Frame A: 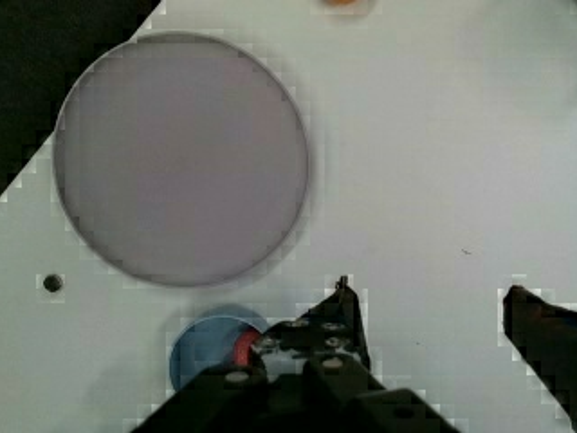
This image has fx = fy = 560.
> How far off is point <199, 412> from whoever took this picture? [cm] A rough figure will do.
Looking through the camera, point <199, 412> is about 9 cm away.
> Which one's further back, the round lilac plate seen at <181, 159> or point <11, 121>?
Comparing how far the round lilac plate seen at <181, 159> and point <11, 121> are from the camera, the farther is point <11, 121>.
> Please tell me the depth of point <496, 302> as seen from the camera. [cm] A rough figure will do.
From the look of it, point <496, 302> is 49 cm from the camera.
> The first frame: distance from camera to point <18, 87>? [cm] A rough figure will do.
Point <18, 87> lies at roughly 127 cm from the camera.
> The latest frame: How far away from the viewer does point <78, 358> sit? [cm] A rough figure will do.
The camera's distance to point <78, 358> comes out to 50 cm.
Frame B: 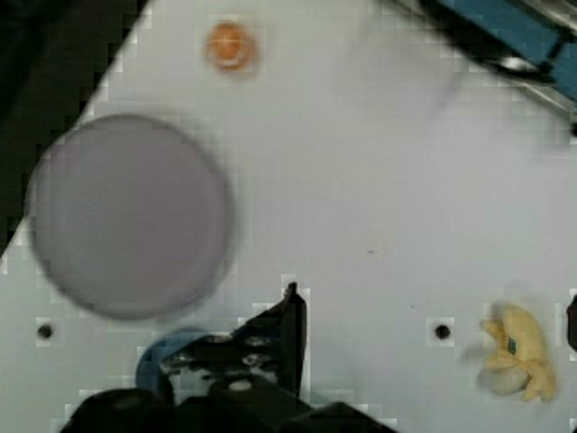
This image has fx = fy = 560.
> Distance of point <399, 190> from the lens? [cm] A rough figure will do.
The camera sees point <399, 190> at a depth of 53 cm.
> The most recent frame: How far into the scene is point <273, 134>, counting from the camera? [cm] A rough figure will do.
From the look of it, point <273, 134> is 54 cm from the camera.
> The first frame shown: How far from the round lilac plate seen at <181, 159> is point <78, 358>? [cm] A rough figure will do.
distance from point <78, 358> to the round lilac plate seen at <181, 159> is roughly 20 cm
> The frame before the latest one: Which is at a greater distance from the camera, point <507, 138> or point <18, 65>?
Of point <507, 138> and point <18, 65>, the more distant from the viewpoint is point <18, 65>.
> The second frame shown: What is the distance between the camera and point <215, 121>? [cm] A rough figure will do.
Seen from the camera, point <215, 121> lies at a depth of 54 cm.
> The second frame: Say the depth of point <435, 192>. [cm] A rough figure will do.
The distance between the lens and point <435, 192> is 53 cm.
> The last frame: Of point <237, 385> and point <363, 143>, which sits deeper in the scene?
As for point <237, 385> and point <363, 143>, the farther away is point <363, 143>.
